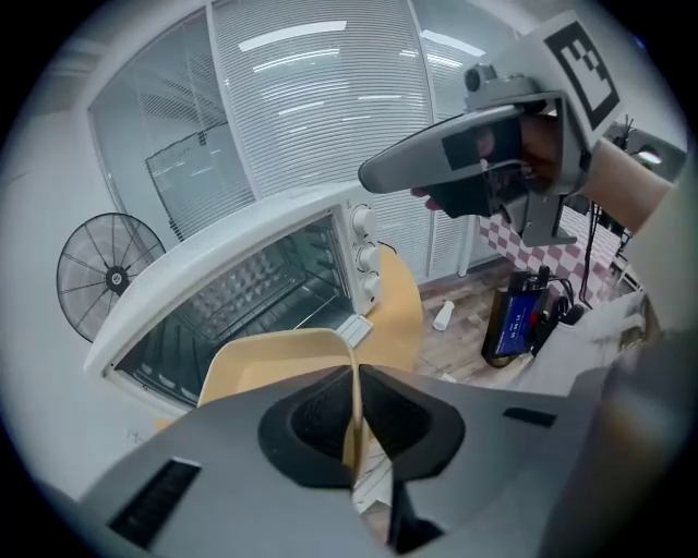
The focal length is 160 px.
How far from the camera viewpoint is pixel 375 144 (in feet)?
2.448

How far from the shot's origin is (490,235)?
105.5 centimetres

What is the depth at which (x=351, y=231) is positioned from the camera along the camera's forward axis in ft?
0.765

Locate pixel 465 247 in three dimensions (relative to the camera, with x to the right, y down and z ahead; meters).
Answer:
(1.054, -0.302, 1.335)

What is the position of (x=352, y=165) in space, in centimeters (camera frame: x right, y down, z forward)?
(0.8, -63.7, 79.7)

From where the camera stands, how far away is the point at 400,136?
0.731 metres

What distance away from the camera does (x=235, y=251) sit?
13.0 centimetres

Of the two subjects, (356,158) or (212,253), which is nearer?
(212,253)

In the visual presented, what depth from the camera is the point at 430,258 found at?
134.0 cm

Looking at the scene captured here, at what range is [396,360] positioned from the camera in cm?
28.2

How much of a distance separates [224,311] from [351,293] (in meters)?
0.328

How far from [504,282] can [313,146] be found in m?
1.992

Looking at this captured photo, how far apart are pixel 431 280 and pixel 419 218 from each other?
698mm

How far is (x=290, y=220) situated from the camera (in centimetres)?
16.1

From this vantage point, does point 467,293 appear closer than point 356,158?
No

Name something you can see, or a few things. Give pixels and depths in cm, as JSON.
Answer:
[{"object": "microwave", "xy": [235, 289], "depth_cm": 35.8}]

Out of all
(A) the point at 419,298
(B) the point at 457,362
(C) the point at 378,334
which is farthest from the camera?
(B) the point at 457,362

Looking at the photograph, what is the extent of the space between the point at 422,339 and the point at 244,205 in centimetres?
145.8
